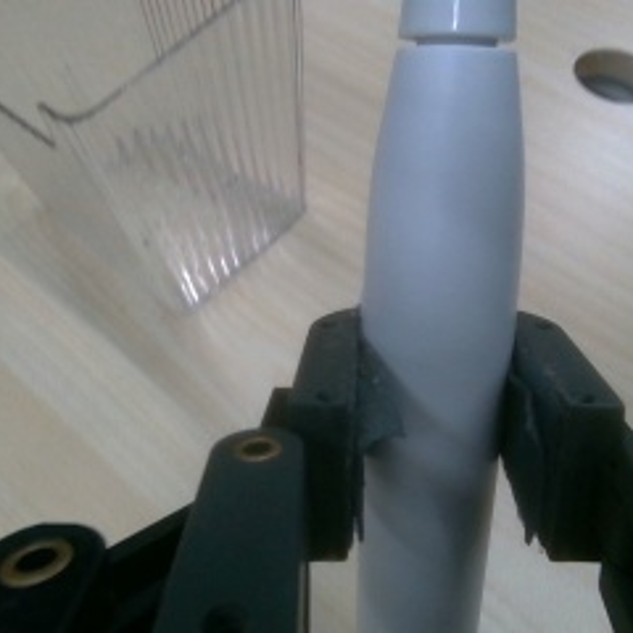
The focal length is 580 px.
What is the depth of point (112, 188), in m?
0.170
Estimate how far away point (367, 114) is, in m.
0.302
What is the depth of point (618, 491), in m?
0.069
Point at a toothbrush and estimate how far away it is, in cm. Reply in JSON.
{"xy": [439, 288], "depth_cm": 8.3}
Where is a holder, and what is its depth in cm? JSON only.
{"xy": [175, 146], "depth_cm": 17.7}
